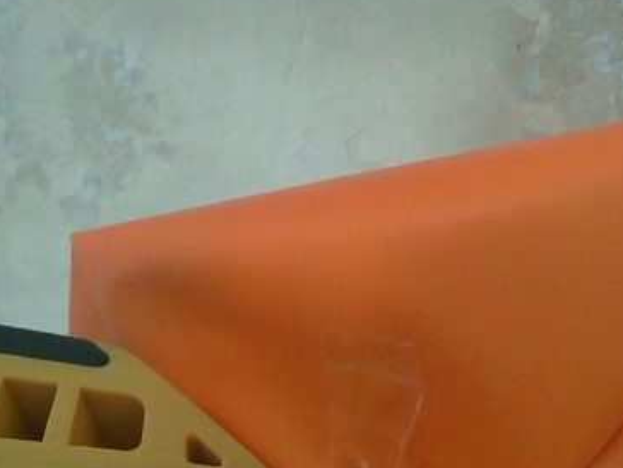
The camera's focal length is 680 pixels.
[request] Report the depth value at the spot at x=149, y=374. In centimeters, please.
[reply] Around 10.9cm
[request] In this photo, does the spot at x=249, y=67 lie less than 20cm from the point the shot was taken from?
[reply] No
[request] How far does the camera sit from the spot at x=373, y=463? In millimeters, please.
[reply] Around 91mm
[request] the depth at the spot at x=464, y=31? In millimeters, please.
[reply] Around 256mm
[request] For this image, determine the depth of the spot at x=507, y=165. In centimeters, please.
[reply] Around 8.0cm
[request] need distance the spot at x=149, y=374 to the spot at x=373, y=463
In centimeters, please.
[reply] Around 4.0cm
